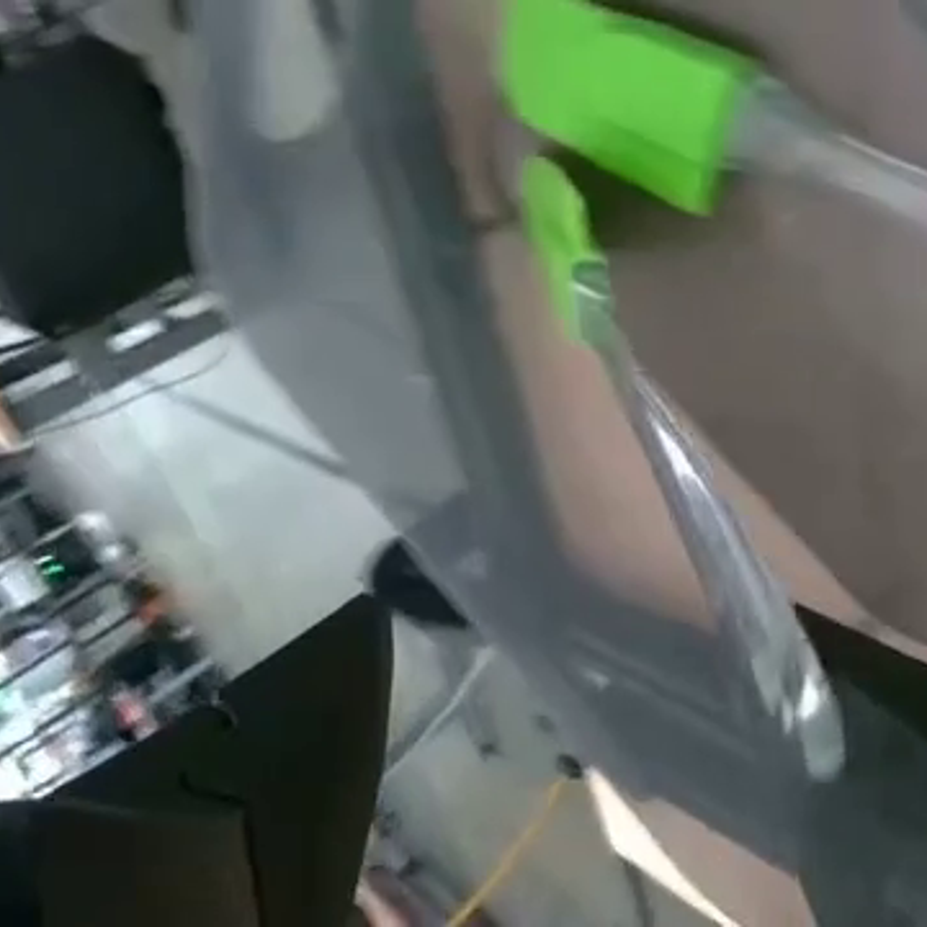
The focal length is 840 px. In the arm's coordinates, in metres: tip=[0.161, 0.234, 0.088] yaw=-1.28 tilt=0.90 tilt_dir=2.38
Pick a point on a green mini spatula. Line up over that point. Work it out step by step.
Green mini spatula: pixel (616, 109)
Going straight down, the gripper lands at: (910, 335)
Offset right in the picture: about -0.067 m
Offset up in the picture: about 0.027 m
Picture right, in the arm's axes = (cos(yaw), sin(yaw)) = (cos(-1.28), sin(-1.28)) = (0.287, -0.958)
Picture up, in the arm's axes = (-sin(yaw), cos(yaw)) = (0.958, 0.287)
Move = offset right * picture right + offset up * picture up = -0.067 * (0.287, -0.958) + 0.027 * (0.958, 0.287) = (0.007, 0.072) m
New position = tip + move = (0.161, 0.234) + (0.007, 0.072) = (0.168, 0.306) m
Distance to move = sqrt(0.007^2 + 0.072^2) = 0.072 m
Lined up to begin with (within 0.02 m)? 0.072 >= 0.02, so no
